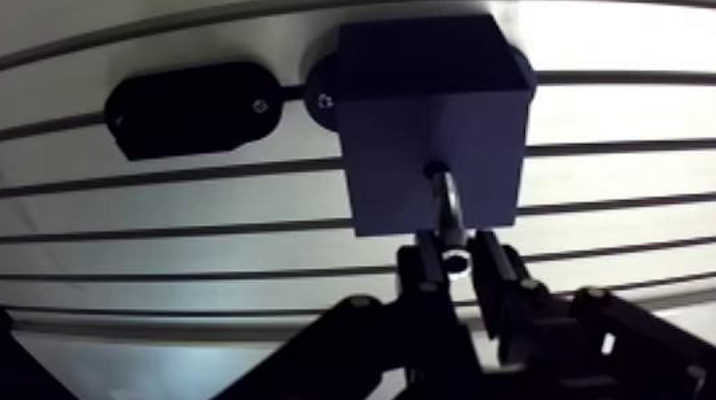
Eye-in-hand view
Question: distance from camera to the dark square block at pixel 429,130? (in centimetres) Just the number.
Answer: 19.6

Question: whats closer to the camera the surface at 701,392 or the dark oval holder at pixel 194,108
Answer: surface at 701,392

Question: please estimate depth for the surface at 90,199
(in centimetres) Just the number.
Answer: 32.1

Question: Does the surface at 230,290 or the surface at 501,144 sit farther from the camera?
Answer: surface at 230,290

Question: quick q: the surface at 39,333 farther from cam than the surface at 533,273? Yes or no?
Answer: Yes.

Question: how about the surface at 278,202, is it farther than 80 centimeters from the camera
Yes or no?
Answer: No.

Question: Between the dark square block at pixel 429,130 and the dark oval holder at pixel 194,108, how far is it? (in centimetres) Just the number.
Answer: 12.8

